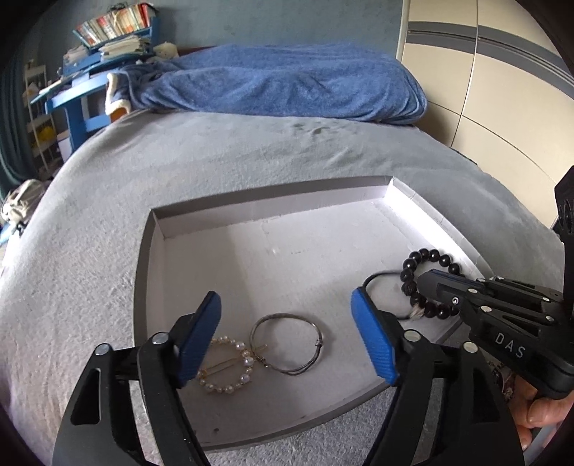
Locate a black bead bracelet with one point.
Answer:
[409,288]

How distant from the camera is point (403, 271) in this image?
179mm

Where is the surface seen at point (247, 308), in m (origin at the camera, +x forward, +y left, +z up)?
(0.155, 0.029, -0.052)

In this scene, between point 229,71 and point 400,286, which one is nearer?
point 400,286

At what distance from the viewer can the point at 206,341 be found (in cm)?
8.7

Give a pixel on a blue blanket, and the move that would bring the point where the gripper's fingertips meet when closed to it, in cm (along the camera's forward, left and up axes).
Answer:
(287, 93), offset (58.0, -0.1, 57.7)

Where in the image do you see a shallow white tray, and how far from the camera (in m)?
(272, 200), 0.222 m

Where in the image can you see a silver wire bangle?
[287, 342]

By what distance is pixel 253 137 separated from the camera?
17.36 inches

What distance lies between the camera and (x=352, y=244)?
0.215 m

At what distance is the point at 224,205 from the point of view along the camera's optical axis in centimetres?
20.4

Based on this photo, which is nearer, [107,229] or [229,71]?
[107,229]

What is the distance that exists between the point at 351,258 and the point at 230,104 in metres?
0.756

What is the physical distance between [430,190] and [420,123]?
1.496m

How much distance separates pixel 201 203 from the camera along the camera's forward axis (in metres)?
0.193

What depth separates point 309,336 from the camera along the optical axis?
14.2 cm

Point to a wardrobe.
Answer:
(502,89)

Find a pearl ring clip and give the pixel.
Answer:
(225,365)

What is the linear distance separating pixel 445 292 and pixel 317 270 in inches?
4.23

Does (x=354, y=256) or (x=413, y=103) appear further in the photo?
(x=413, y=103)

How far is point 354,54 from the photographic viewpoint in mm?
777

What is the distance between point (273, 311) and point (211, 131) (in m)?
0.475

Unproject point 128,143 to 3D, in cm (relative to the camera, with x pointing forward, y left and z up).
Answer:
(40.3, 38.7, 22.9)
